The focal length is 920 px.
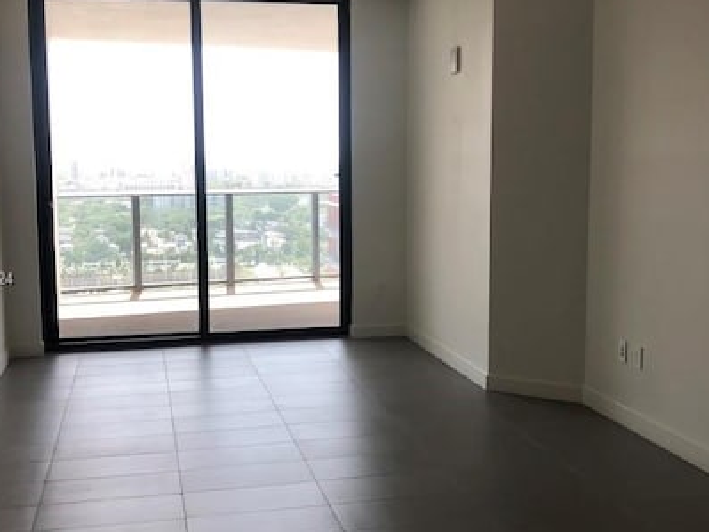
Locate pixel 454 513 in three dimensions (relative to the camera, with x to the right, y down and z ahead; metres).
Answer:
(0.40, 0.98, 3.65)

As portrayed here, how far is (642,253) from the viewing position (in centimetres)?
470

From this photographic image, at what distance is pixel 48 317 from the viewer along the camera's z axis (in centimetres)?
687

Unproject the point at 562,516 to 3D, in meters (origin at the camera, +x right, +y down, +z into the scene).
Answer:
(0.82, 0.99, 3.62)

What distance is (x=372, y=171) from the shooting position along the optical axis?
719 cm

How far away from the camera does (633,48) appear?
4.73 m

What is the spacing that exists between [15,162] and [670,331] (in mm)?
4580

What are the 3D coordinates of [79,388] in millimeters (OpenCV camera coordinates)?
(-1710, 762, 5733)

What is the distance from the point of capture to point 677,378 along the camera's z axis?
14.4 ft

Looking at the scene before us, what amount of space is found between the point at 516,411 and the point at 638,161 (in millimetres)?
1513

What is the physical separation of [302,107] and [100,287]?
2.12 m

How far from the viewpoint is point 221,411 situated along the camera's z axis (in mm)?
5175

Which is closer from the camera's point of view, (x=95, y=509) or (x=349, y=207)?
(x=95, y=509)

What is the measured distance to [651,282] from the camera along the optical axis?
15.1 ft

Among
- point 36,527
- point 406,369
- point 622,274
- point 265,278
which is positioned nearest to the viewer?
point 36,527

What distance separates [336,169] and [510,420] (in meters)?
3.05

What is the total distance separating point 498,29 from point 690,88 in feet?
4.48

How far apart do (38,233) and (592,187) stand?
392 centimetres

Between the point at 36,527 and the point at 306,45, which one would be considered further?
the point at 306,45

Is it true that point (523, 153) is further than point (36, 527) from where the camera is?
Yes

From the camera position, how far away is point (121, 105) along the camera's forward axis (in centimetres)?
695

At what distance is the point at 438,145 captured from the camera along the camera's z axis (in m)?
6.46

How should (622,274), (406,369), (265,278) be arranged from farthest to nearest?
1. (265,278)
2. (406,369)
3. (622,274)
